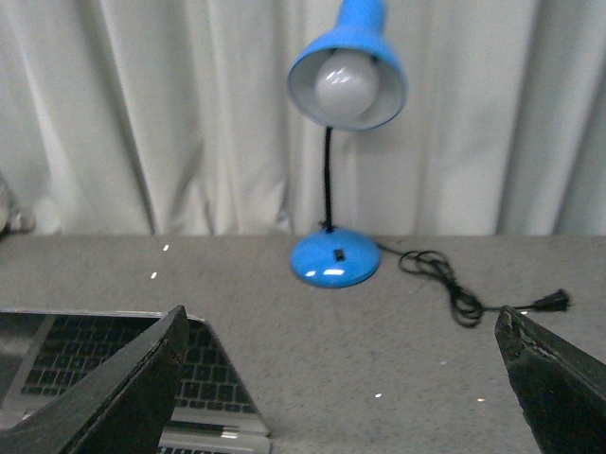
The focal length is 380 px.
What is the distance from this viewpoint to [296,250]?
2.083 ft

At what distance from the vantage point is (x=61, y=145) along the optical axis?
0.62 meters

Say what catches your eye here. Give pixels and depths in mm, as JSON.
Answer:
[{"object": "blue desk lamp", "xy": [347, 87], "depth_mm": 397}]

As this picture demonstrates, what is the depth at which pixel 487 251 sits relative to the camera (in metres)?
0.62

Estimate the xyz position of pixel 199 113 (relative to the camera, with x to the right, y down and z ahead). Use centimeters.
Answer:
(-16.9, -19.3, 61.1)

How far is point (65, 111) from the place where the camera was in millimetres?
588

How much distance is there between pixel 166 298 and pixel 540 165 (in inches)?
23.89

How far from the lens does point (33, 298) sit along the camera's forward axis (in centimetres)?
62.1

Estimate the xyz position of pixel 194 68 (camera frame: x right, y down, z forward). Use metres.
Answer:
(-0.166, -0.249, 0.572)

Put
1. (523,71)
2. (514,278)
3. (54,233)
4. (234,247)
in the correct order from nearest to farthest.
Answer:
1. (523,71)
2. (514,278)
3. (234,247)
4. (54,233)

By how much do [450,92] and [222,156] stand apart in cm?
36.6

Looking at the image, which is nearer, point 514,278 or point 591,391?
point 591,391

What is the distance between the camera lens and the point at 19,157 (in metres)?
0.72

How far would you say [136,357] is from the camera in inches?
3.01

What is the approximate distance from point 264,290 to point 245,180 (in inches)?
7.20

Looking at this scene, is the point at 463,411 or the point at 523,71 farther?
the point at 523,71

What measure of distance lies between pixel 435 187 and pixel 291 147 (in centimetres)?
23.9

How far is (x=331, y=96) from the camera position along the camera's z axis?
0.41m
